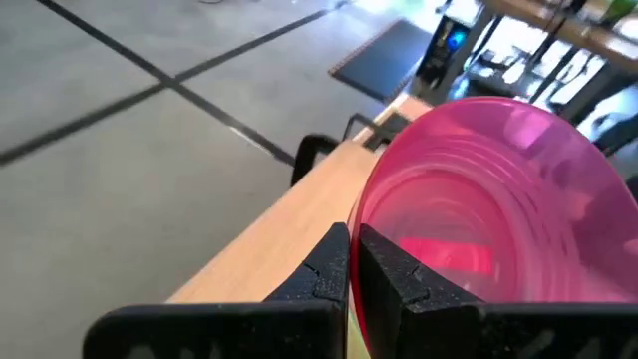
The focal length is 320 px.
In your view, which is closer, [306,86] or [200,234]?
[200,234]

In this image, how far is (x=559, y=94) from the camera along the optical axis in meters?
2.685

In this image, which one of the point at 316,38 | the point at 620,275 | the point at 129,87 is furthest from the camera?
the point at 316,38

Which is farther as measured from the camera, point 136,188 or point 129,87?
point 129,87

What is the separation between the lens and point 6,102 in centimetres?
150.6

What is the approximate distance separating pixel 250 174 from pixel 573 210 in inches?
57.78

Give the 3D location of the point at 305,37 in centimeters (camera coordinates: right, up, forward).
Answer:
(-13.1, 114.8, 254.7)

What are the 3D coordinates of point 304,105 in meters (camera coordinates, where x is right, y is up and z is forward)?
(-0.107, 0.473, 1.979)

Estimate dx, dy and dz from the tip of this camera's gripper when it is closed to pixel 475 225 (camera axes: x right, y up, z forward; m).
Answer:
(0.066, -0.003, 0.051)

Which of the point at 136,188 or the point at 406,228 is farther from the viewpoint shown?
the point at 136,188

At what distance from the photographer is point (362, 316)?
3.63 inches

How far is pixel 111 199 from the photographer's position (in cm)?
130.4

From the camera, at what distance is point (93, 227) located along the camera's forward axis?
1.217 meters

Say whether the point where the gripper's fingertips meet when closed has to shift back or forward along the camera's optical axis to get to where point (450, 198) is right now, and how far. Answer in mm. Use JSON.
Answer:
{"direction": "forward", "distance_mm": 49}

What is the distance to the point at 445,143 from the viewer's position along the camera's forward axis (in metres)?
0.149

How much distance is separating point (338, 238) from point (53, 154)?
5.732 ft

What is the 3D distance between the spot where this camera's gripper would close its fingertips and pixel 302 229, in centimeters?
15.6

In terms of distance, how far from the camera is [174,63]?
6.478 feet

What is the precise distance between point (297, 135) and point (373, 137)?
126.7cm

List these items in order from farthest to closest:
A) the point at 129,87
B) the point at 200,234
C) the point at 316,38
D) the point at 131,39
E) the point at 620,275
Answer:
the point at 316,38
the point at 131,39
the point at 129,87
the point at 200,234
the point at 620,275

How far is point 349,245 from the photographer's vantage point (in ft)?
0.291

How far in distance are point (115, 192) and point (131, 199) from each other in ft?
0.247

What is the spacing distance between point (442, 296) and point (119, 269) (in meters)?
1.344

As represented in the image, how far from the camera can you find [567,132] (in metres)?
0.141

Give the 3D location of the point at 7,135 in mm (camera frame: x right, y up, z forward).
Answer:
(-1373, 207, 1396)

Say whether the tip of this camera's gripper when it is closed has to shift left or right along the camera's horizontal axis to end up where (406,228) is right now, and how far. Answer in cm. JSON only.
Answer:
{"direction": "right", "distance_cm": 3.0}

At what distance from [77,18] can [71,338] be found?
6.694ft
